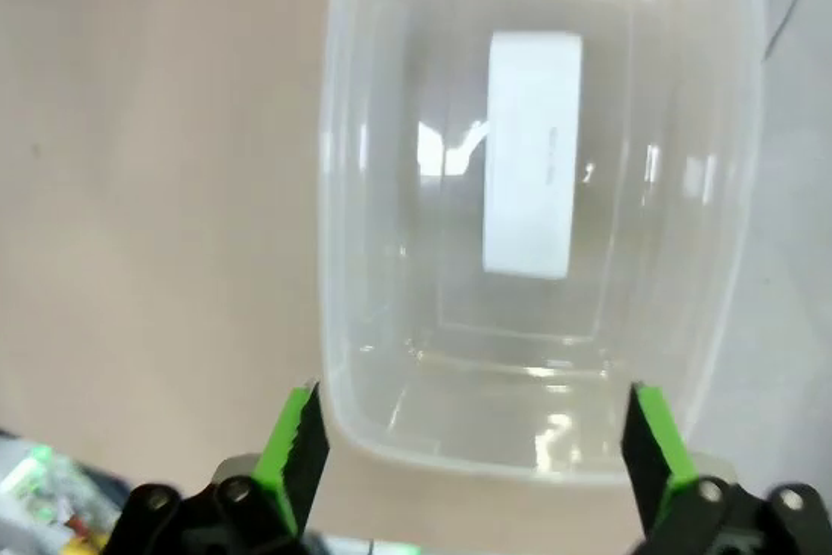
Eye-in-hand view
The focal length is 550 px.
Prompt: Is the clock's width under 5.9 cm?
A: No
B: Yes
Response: B

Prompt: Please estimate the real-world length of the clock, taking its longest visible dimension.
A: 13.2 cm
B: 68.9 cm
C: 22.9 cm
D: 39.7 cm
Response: A

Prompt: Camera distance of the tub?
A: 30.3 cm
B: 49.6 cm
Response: A

